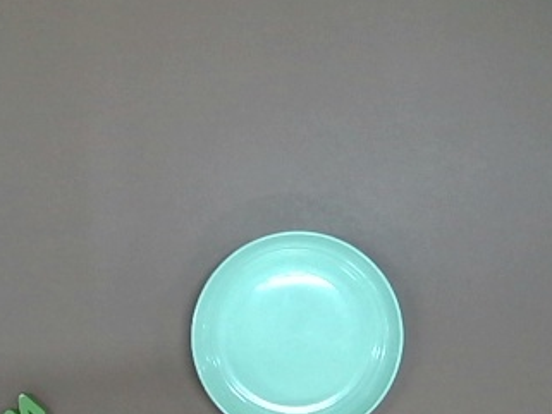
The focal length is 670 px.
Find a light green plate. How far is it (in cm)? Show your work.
Pixel: (298, 323)
Edge pixels: (203, 290), (391, 383)
Span in the image = √((391 − 203)² + (383 − 290)²) = 210 px
Real span ≈ 19.8 cm
Distance from the camera = focal length × real span / span in the image = 670 × 19.8 / 210 = 63.2 cm
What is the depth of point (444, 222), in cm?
64.5
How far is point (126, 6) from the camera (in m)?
0.632
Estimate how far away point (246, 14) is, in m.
0.634
